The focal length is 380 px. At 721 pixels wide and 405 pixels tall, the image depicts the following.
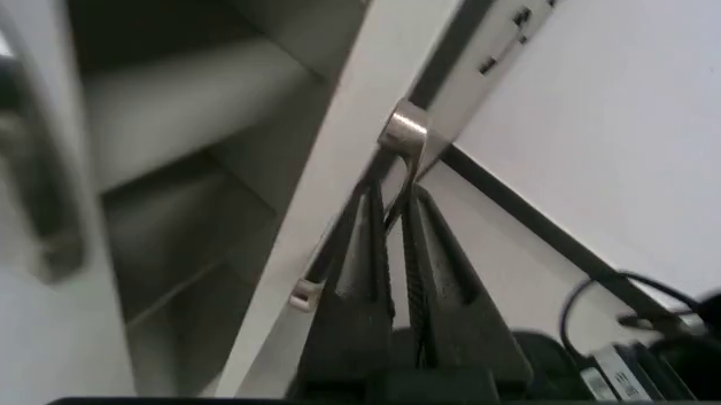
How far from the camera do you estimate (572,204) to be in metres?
0.82

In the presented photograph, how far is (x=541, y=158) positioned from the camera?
0.81 meters

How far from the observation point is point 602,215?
0.80m

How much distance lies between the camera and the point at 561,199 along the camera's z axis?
2.726 feet
